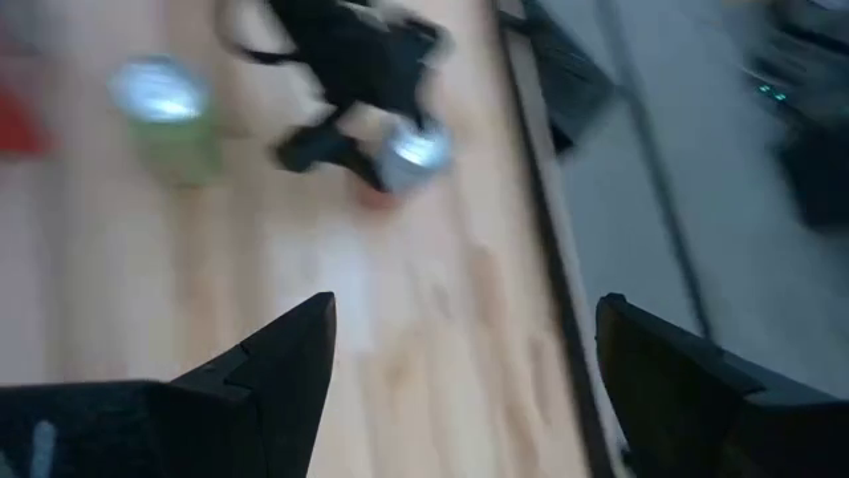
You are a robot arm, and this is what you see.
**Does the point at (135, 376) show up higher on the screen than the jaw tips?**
No.

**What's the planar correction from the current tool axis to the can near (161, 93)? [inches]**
Shift 8.0 in left and 1.9 in up.

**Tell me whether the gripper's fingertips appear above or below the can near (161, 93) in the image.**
In the image, the gripper's fingertips are below the can near (161, 93).

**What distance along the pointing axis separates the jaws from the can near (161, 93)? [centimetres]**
22.3 cm from the fingertips.

